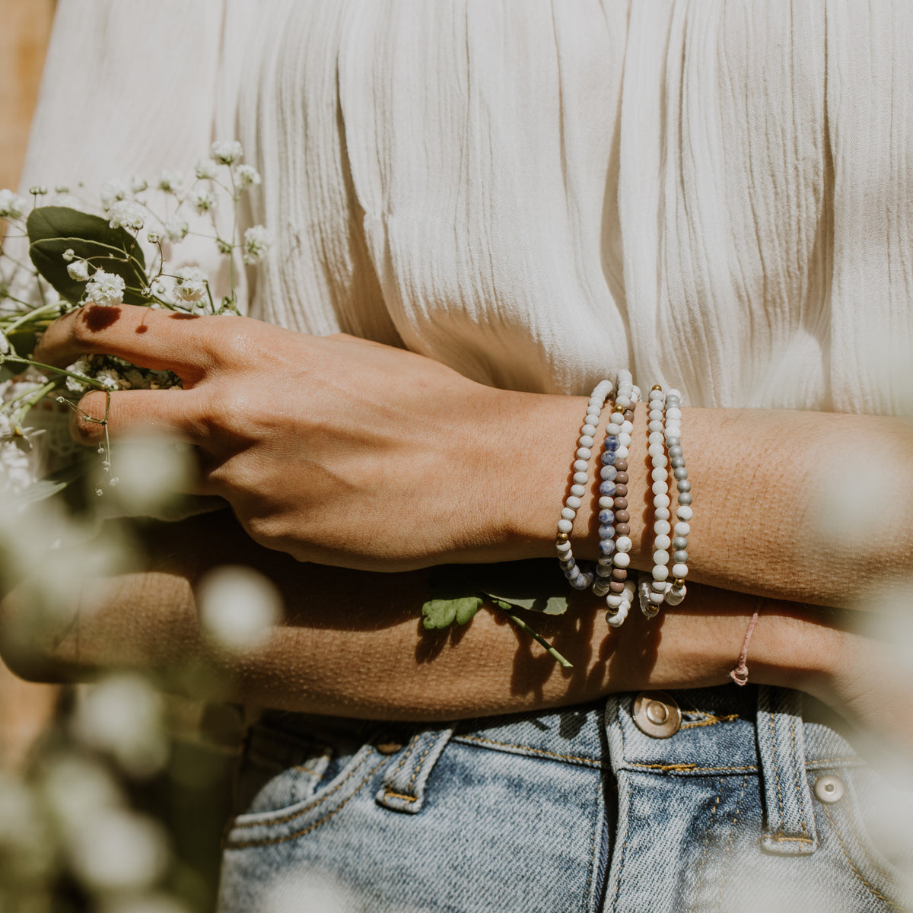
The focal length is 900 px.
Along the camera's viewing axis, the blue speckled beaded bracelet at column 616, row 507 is 252 mm out.
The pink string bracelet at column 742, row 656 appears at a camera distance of 258 mm.
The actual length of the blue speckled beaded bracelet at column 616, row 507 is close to 72 mm.
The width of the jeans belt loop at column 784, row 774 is 12 mm.
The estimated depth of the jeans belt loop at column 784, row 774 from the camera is 262 mm.
